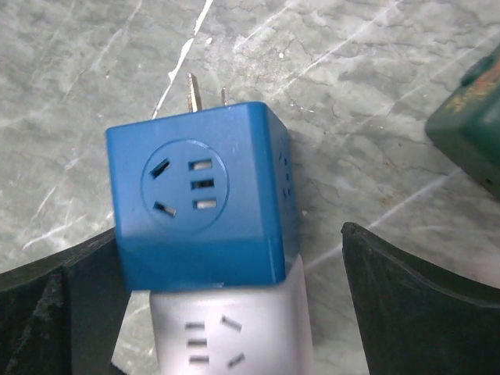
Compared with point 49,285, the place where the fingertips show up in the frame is higher.
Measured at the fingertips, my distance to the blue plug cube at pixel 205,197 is 4.4cm.
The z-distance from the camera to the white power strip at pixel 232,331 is 11.6cm.
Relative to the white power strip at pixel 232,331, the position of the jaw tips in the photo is higher.
